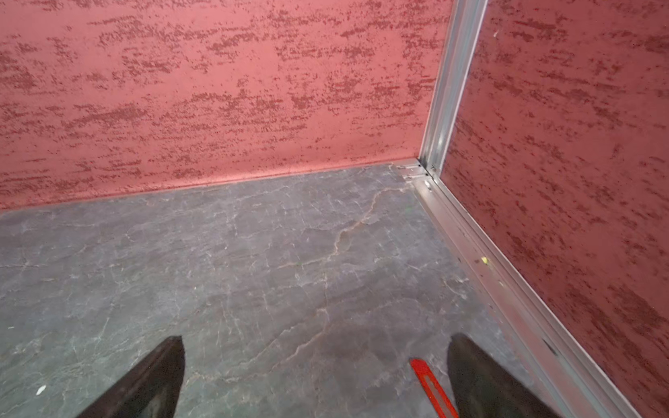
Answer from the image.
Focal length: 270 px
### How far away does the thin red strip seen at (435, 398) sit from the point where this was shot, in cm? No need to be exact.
25 centimeters

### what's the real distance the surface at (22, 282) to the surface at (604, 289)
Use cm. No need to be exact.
67 centimeters

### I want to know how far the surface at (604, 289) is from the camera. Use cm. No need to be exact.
31 centimeters

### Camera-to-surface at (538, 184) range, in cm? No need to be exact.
36 centimeters

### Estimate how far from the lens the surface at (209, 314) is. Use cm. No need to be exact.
29 centimeters

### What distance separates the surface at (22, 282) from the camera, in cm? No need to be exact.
31 centimeters

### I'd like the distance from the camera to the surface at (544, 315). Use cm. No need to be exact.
35 centimeters

